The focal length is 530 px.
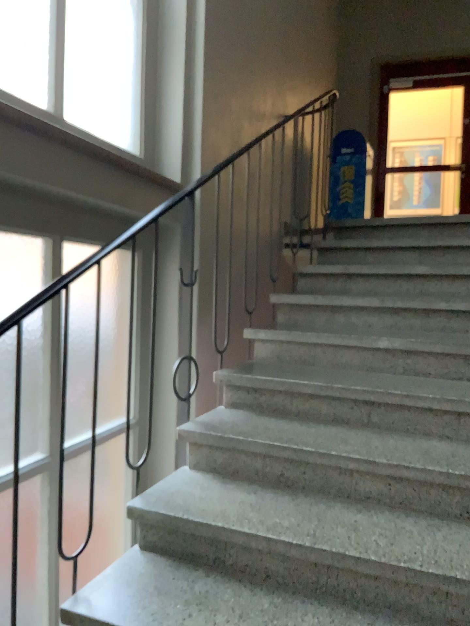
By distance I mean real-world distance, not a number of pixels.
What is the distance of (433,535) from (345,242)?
2051mm

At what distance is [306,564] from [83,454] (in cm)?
106

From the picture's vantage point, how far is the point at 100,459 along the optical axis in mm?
2170

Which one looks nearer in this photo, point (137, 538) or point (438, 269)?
point (137, 538)

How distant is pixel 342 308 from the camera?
269cm

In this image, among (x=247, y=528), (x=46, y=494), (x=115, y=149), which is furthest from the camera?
(x=115, y=149)

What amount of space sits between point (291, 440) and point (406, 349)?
0.74 meters

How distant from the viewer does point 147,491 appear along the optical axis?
5.81 ft

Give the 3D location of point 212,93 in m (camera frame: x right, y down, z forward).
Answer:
(-0.11, -1.14, 2.83)

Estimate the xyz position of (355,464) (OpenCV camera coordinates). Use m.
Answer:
(0.39, 0.52, 1.71)

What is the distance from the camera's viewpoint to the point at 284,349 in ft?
8.13

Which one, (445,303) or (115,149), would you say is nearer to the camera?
(115,149)

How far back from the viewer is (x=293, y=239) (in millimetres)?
3217

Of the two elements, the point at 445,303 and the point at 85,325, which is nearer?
the point at 85,325

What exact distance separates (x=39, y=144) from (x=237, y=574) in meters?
1.43

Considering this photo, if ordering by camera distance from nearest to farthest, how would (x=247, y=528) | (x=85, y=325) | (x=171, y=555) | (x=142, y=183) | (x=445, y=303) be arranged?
(x=247, y=528), (x=171, y=555), (x=85, y=325), (x=142, y=183), (x=445, y=303)

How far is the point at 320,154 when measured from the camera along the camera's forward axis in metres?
4.02

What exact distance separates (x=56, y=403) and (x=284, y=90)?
3.22 m

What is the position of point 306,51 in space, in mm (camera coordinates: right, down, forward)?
(649, -2300, 4758)

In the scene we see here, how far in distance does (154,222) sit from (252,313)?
1035 millimetres

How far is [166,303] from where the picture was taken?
8.25 ft

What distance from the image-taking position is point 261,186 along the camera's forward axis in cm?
293

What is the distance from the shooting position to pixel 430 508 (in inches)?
63.5
